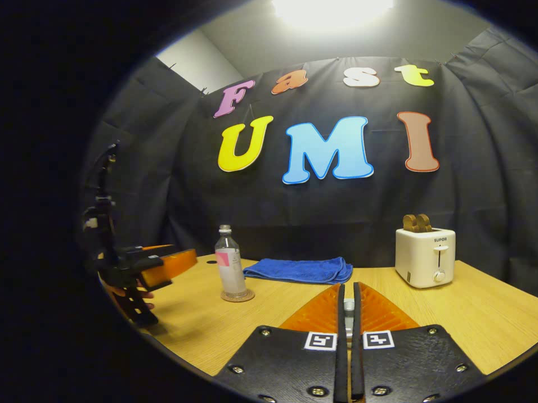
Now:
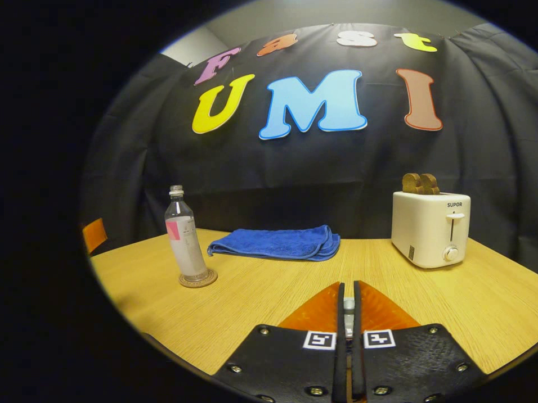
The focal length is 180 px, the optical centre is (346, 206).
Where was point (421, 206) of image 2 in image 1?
[415, 241]
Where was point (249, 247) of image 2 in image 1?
[277, 273]
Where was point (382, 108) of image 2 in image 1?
[386, 153]
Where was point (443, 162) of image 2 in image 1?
[440, 199]
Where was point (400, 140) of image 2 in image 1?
[402, 182]
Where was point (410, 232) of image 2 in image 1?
[408, 261]
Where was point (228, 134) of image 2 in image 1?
[253, 174]
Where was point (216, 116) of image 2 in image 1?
[241, 156]
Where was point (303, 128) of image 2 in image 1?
[320, 176]
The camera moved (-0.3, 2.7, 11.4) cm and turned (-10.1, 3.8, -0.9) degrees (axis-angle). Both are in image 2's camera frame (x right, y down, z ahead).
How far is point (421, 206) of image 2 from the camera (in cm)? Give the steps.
In image 1: (415, 241)
Lens distortion: too large to triangulate
Depth by eye ~ 31.4 cm
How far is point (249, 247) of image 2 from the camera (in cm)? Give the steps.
In image 1: (277, 273)
Lens distortion: too large to triangulate
Depth by eye ~ 39.6 cm
